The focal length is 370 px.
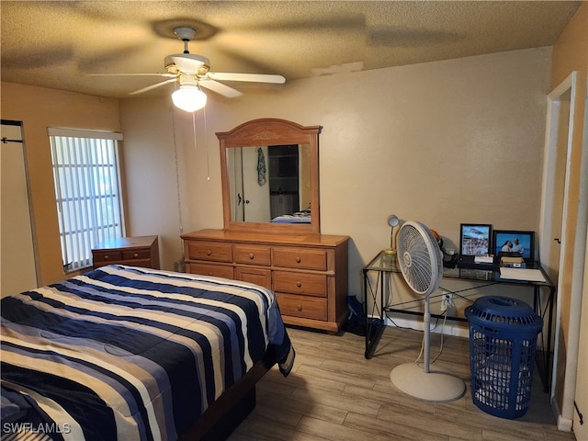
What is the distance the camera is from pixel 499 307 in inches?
88.9

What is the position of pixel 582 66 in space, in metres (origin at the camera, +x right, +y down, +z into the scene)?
(1.58, -0.84, 2.03)

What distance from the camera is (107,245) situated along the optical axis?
4.01 meters

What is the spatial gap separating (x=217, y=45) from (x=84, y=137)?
239 cm

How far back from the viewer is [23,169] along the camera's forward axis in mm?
3602

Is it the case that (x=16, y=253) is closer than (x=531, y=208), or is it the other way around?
(x=531, y=208)

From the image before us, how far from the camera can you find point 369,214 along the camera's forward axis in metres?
3.48

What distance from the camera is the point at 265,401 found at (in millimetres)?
2434

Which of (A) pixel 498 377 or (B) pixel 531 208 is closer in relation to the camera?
(A) pixel 498 377

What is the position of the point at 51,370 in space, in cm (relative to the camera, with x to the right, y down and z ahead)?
(-92, 57, 141)

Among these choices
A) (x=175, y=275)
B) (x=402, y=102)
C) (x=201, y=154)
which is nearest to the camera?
(x=175, y=275)

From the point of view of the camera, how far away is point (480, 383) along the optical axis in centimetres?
233

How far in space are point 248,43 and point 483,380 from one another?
8.79ft

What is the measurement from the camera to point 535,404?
2.35 metres

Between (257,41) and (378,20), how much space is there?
81 cm

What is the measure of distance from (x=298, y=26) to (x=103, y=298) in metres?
2.04

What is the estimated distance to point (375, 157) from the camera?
339cm

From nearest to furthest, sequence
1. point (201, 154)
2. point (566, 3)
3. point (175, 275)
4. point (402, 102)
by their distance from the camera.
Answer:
point (566, 3) → point (175, 275) → point (402, 102) → point (201, 154)

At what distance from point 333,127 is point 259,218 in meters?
1.20

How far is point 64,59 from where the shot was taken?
2.84 m

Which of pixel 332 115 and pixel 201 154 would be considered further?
pixel 201 154

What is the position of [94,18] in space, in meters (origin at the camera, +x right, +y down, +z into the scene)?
(-1.13, -1.15, 2.11)

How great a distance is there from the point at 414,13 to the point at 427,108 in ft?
3.86
